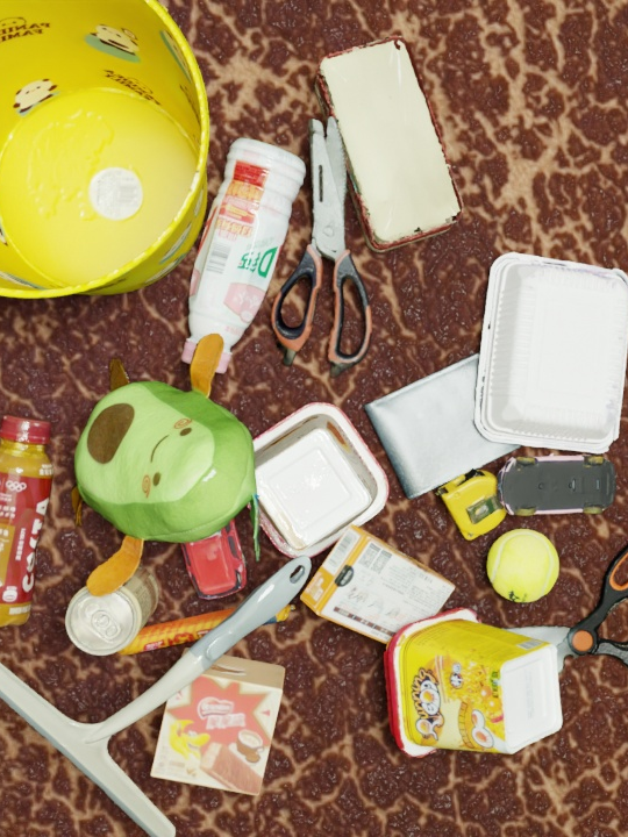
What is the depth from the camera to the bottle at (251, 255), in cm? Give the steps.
Edge pixels: (257, 141), (186, 363)
Real size across the line of sight: about 20.2 cm
Size in pixels = sqrt((257 - 186)^2 + (363 - 141)^2) = 233 px
Focal length: about 1070 px
Depth = focal length * real size / size in pixels = 1070 * 20.2 / 233 = 92.8 cm
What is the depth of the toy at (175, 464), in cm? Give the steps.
Edge pixels: (115, 360), (114, 591)
Real size across the line of sight: about 18.4 cm
Size in pixels = sqrt((115 - 114)^2 + (591 - 360)^2) = 231 px
Depth = focal length * real size / size in pixels = 1070 * 18.4 / 231 = 85.2 cm
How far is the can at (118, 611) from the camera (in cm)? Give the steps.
Edge pixels: (64, 623), (160, 591)
Real size across the line of sight: about 8.4 cm
Size in pixels = sqrt((160 - 64)^2 + (623 - 591)^2) = 101 px
Depth = focal length * real size / size in pixels = 1070 * 8.4 / 101 = 89.0 cm
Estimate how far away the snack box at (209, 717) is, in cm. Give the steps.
Edge pixels: (230, 655), (201, 786)
Real size across the line of sight: about 11.6 cm
Size in pixels = sqrt((230 - 201)^2 + (786 - 655)^2) = 134 px
Depth = focal length * real size / size in pixels = 1070 * 11.6 / 134 = 92.6 cm
